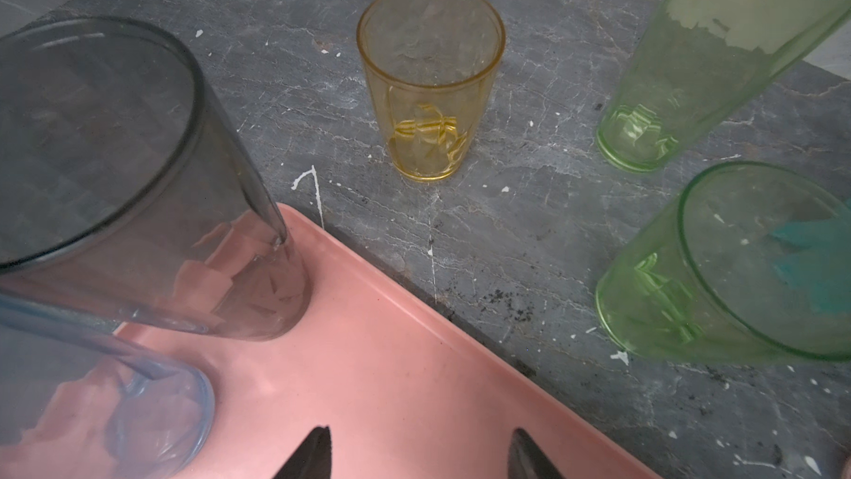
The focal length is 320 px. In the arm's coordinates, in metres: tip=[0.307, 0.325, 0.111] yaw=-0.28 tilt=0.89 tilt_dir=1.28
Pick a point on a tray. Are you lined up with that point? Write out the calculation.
Tray: at (374, 371)
Where the gripper would land if lowered vertically: (413, 427)
Gap right in the picture ≈ -0.024 m
Gap up in the picture ≈ 0.029 m
Picture right, in the arm's axes = (cos(yaw), sin(yaw)) = (cos(-0.28), sin(-0.28)) = (0.961, -0.276)
Picture up, in the arm's axes = (-sin(yaw), cos(yaw)) = (0.276, 0.961)
Move = gap right × picture right + gap up × picture up = -0.024 × (0.961, -0.276) + 0.029 × (0.276, 0.961) = (-0.015, 0.034) m
Goal = tip + move = (0.307, 0.325) + (-0.015, 0.034) = (0.292, 0.359) m
Distance to move = √((-0.015)² + 0.034²) = 0.037 m
Lined up (within 0.02 m)? 0.037 ≥ 0.02, so no
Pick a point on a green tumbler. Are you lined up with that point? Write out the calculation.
Green tumbler: at (728, 30)
Where the gripper would land if lowered vertically: (413, 427)
Gap right in the picture ≈ 0.158 m
Gap up in the picture ≈ 0.168 m
Picture right, in the arm's axes = (cos(yaw), sin(yaw)) = (cos(-0.28), sin(-0.28)) = (0.961, -0.276)
Picture up, in the arm's axes = (-sin(yaw), cos(yaw)) = (0.276, 0.961)
Move = gap right × picture right + gap up × picture up = 0.158 × (0.961, -0.276) + 0.168 × (0.276, 0.961) = (0.198, 0.118) m
Goal = tip + move = (0.307, 0.325) + (0.198, 0.118) = (0.505, 0.443) m
Distance to move = √(0.198² + 0.118²) = 0.230 m
Lined up (within 0.02 m)? 0.230 ≥ 0.02, so no
